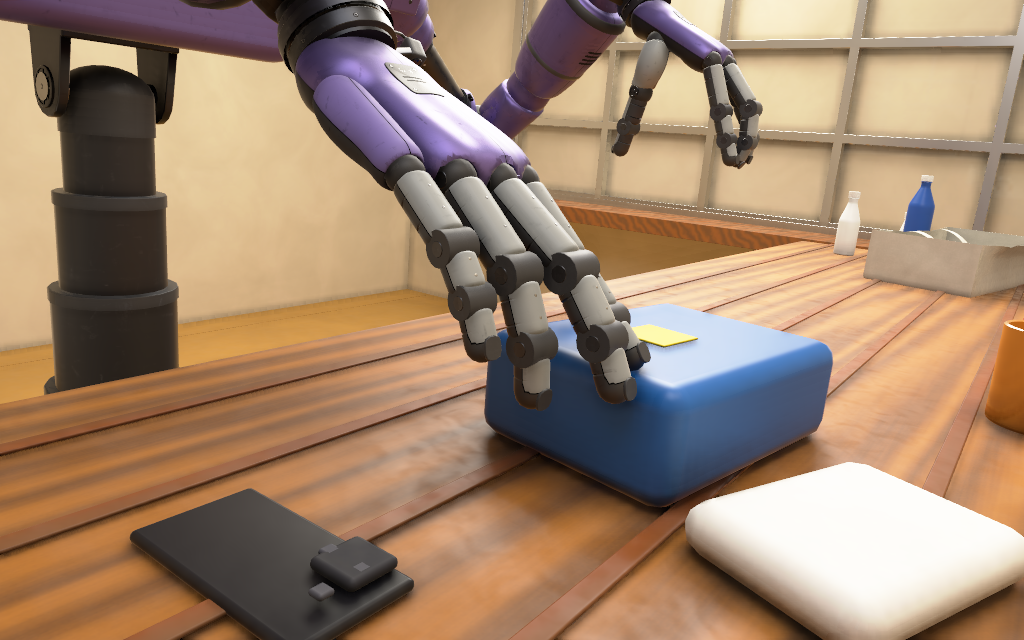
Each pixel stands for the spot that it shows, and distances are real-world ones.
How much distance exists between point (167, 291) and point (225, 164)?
9.156 feet

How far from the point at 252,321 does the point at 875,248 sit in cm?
288.9

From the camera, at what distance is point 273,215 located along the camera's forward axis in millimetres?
3753

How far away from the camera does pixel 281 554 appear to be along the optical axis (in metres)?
0.399

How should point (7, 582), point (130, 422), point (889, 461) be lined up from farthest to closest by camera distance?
point (889, 461) > point (130, 422) > point (7, 582)

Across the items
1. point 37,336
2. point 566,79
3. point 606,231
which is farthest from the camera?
point 606,231

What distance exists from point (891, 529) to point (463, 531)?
25.4cm

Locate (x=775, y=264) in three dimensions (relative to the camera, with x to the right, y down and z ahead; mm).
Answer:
(644, -136, 1774)

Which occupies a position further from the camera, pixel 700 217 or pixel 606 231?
pixel 606 231

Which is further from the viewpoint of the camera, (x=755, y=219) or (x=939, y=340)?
(x=755, y=219)

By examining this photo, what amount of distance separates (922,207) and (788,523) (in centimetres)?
190.7

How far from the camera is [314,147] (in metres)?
3.870

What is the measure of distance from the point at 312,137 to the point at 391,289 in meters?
1.088

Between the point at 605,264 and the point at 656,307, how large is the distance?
10.083ft

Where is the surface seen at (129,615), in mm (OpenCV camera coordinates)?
(-186, 144, 353)

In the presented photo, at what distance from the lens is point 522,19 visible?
379.0cm

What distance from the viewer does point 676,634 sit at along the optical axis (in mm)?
371

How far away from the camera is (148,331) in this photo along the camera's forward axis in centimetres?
92.7

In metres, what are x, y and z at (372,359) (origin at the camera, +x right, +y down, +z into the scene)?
(-0.147, 0.042, 0.767)

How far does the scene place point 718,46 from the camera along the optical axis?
1132 millimetres

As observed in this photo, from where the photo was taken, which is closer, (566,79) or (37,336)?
(566,79)

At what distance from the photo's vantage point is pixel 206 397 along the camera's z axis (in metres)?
0.626

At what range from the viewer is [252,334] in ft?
11.101
